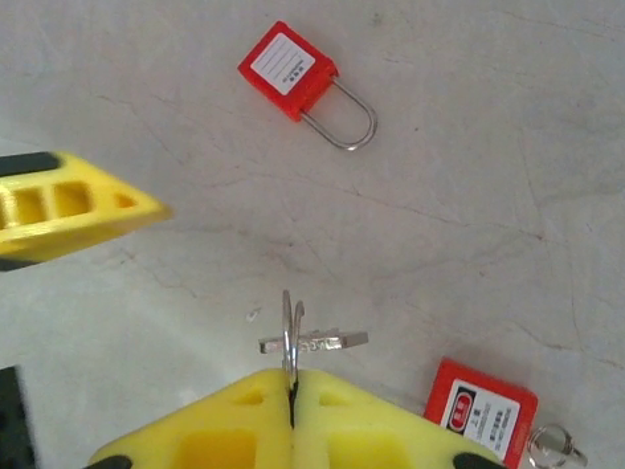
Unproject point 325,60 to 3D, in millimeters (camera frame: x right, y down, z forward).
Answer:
(7, -97, 286)

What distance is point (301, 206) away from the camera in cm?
30.2

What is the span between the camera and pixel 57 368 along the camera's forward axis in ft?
1.082

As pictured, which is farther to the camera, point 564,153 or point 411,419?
point 564,153

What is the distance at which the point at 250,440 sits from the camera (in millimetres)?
71

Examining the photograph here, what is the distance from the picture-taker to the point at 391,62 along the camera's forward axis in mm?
298

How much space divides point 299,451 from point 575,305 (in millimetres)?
237

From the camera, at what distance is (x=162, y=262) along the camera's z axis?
12.58 inches

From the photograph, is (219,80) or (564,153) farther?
(219,80)

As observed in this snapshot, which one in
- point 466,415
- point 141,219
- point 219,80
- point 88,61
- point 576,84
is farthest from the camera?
point 88,61

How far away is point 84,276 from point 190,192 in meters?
0.091

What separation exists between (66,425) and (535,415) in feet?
0.890

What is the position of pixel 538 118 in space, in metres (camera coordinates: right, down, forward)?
(0.118, -0.061, 0.276)

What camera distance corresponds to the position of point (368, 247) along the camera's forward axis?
291mm

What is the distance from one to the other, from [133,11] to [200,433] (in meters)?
0.345

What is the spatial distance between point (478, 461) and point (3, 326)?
362 millimetres

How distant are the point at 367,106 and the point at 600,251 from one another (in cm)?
14.0

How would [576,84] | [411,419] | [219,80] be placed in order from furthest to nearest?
[219,80] > [576,84] > [411,419]

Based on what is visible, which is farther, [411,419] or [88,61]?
[88,61]

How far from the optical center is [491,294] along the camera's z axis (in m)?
0.274

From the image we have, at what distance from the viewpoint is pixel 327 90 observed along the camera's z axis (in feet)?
1.001

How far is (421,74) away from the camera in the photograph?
293mm

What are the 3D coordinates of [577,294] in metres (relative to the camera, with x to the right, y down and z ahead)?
(0.130, 0.029, 0.264)
